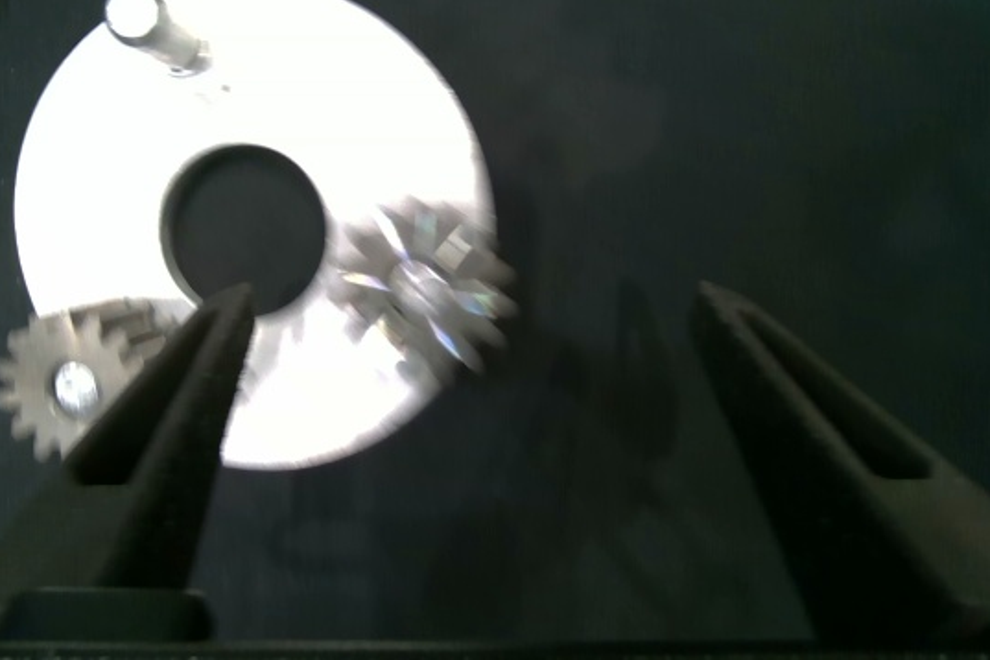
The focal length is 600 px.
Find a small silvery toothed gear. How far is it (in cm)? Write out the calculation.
Location: (83, 349)
Opposite edges: (11, 424), (122, 301)
Size in pixels = sqrt((122 - 11)**2 + (424 - 301)**2) = 166 px
True size ~ 4.1 cm
Distance from the camera = focal length * true size / size in pixels = 600 * 4.1 / 166 = 14.8 cm
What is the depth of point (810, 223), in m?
0.168
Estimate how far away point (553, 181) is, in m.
0.170
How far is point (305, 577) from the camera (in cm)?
19.5
